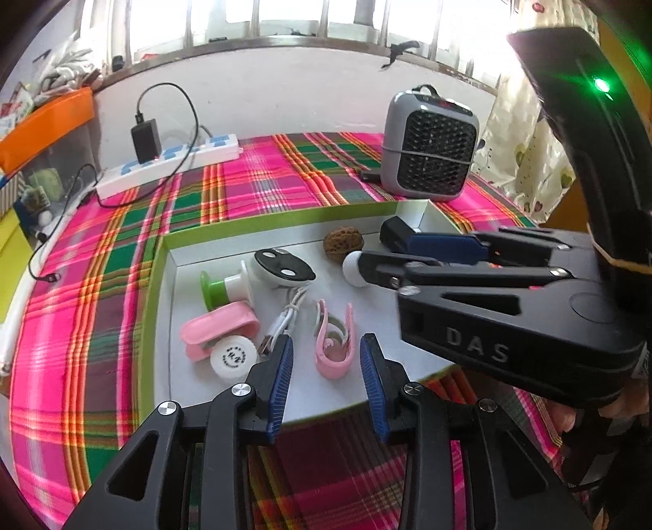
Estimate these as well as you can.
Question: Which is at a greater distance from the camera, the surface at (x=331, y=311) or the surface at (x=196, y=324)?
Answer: The surface at (x=331, y=311).

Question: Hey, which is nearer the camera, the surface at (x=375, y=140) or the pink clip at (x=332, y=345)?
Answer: The pink clip at (x=332, y=345).

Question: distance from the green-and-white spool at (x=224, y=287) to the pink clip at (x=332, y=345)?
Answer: 7.4 centimeters.

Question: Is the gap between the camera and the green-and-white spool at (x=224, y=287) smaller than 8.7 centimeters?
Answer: No.

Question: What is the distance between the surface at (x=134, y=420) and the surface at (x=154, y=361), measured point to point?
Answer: 4.8 centimeters.

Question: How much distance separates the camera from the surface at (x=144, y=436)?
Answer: 4.9 centimeters.

